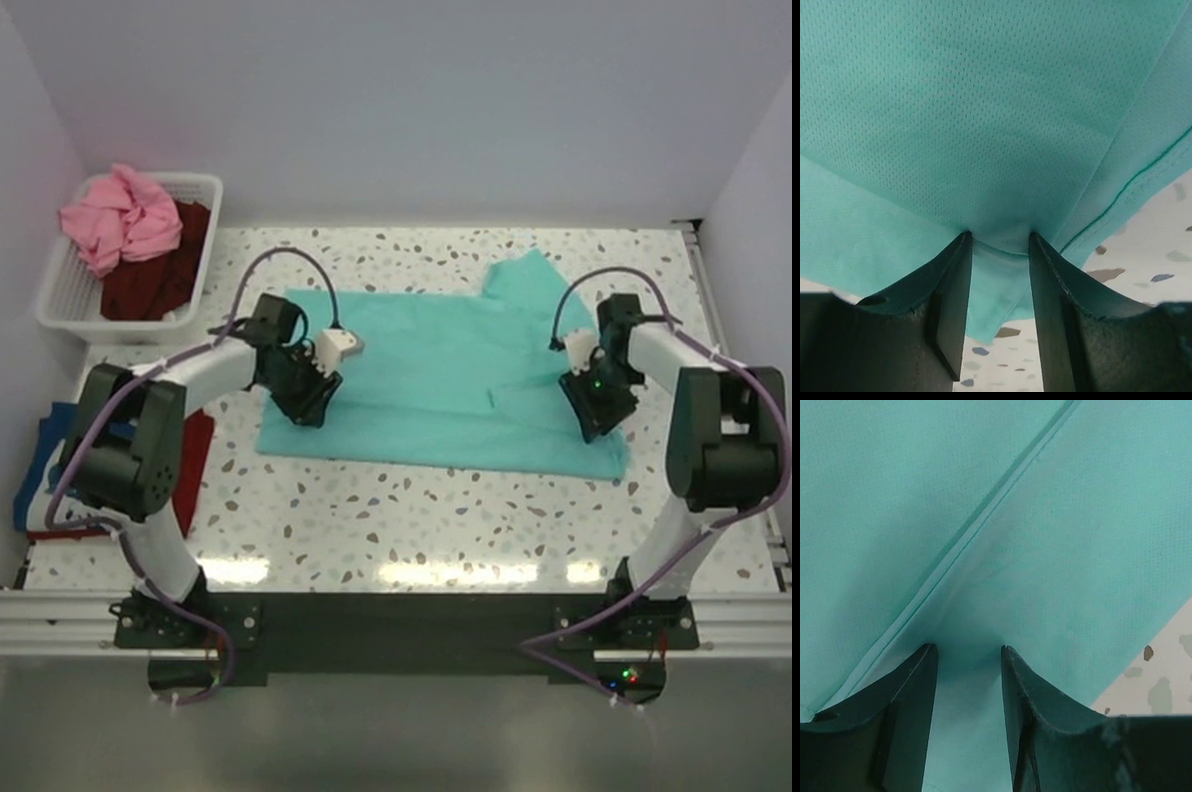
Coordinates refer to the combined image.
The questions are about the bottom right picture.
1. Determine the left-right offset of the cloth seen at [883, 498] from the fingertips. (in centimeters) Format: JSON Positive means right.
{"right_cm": -3.3}
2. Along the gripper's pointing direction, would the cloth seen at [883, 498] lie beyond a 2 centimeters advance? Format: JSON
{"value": true}
